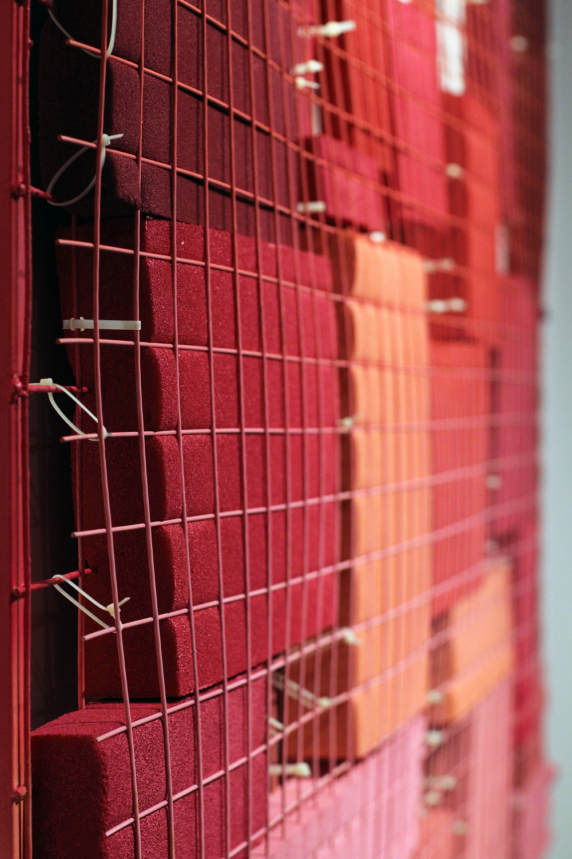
The actual length of the orange foam block at (381, 508) is close to 338mm.
The segment joining the white zip tie at (102, 324) and the orange foam block at (381, 508) has a length of 312mm.
